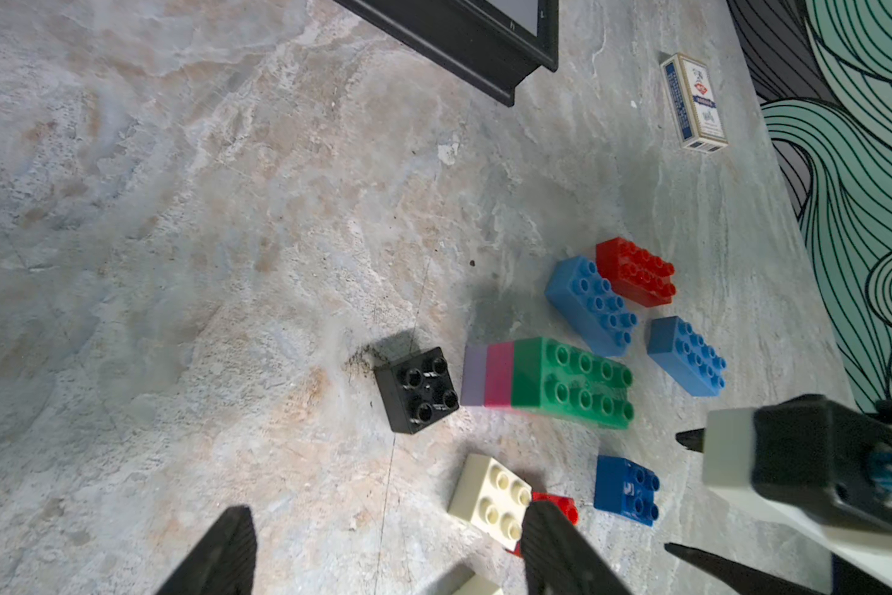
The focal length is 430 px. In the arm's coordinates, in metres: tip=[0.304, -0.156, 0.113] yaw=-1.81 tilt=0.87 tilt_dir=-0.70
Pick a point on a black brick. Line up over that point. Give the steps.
Black brick: at (416, 389)
Where the gripper would land: (274, 469)
Gap right in the image ≈ 0.062 m
Gap up in the image ≈ 0.033 m
Image right, in the arm's axes = (cos(yaw), sin(yaw)) = (cos(-1.81), sin(-1.81)) = (-0.237, -0.972)
Image up, in the arm's axes = (-sin(yaw), cos(yaw)) = (0.972, -0.237)
Move = gap right × image right + gap up × image up = 0.062 × (-0.237, -0.972) + 0.033 × (0.972, -0.237) = (0.017, -0.068) m
Goal = tip + move = (0.304, -0.156) + (0.017, -0.068) = (0.321, -0.224) m
Length of the move = √(0.017² + (-0.068)²) = 0.070 m
Lined up already (within 0.02 m)? 0.070 ≥ 0.02, so no
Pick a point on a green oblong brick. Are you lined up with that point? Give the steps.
Green oblong brick: at (572, 383)
Where the gripper would land: (274, 469)
Gap right in the image ≈ 0.130 m
Gap up in the image ≈ 0.035 m
Image right, in the arm's axes = (cos(yaw), sin(yaw)) = (cos(-1.81), sin(-1.81)) = (-0.237, -0.972)
Image up, in the arm's axes = (-sin(yaw), cos(yaw)) = (0.972, -0.237)
Move = gap right × image right + gap up × image up = 0.130 × (-0.237, -0.972) + 0.035 × (0.972, -0.237) = (0.003, -0.135) m
Goal = tip + move = (0.304, -0.156) + (0.003, -0.135) = (0.307, -0.291) m
Length of the move = √(0.003² + (-0.135)²) = 0.135 m
Lined up (within 0.02 m)? 0.135 ≥ 0.02, so no
